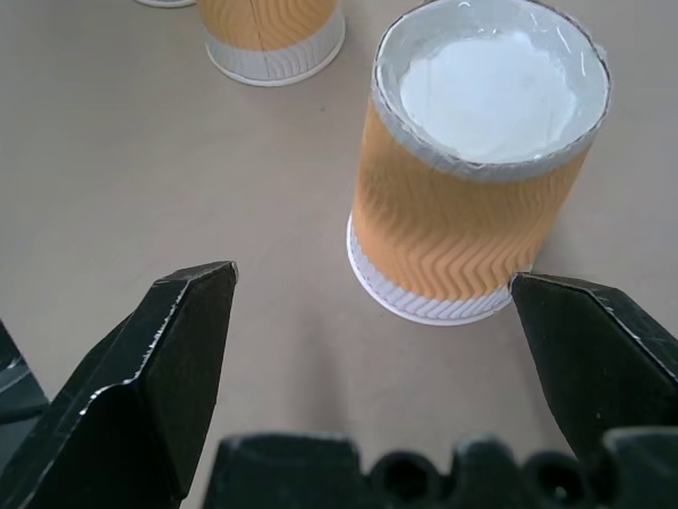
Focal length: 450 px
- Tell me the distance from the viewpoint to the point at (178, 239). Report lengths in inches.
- 7.3 inches
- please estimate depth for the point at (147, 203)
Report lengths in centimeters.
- 19.4 centimeters
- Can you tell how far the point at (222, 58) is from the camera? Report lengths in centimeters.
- 21.9 centimeters
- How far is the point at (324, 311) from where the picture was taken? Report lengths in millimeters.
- 169 millimeters
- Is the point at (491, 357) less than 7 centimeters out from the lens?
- no
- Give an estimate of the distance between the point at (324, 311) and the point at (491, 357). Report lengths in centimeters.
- 6.2 centimeters
